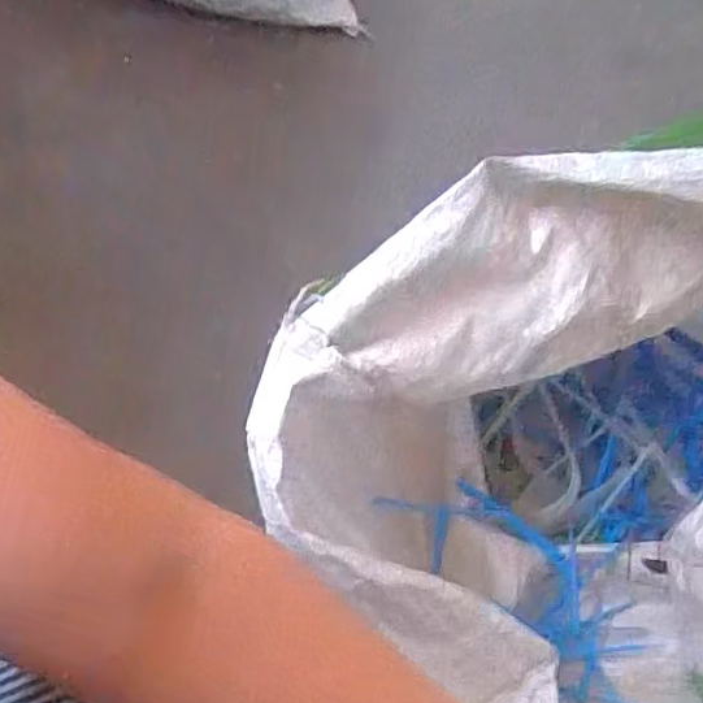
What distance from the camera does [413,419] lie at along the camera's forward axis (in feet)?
2.55

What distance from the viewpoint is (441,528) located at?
0.76m

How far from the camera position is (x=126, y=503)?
283 millimetres

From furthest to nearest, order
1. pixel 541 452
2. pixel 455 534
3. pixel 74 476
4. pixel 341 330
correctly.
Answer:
pixel 541 452 → pixel 455 534 → pixel 341 330 → pixel 74 476

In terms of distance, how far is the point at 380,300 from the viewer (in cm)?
60.4

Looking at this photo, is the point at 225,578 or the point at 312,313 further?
the point at 312,313

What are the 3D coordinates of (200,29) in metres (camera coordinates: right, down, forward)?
(-0.282, -0.596, 1.616)

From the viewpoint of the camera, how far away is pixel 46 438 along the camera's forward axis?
274 millimetres

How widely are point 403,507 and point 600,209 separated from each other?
0.33m

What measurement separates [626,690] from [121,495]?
0.66 m

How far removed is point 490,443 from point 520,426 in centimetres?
4.7

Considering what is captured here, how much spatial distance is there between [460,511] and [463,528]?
28mm

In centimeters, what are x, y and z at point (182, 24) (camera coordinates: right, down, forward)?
(-30.7, -58.8, 157.1)

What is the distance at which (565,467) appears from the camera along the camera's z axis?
34.76 inches

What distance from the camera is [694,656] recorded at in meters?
0.71

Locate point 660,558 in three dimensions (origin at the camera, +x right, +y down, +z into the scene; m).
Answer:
(0.326, 0.217, 0.768)

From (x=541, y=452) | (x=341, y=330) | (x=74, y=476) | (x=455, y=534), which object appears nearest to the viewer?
(x=74, y=476)

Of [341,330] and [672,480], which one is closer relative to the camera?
[341,330]

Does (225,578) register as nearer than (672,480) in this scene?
Yes

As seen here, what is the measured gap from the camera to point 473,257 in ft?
2.10

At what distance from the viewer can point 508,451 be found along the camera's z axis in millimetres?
909

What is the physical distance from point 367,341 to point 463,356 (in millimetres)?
80

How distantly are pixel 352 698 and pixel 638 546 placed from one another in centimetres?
56.2
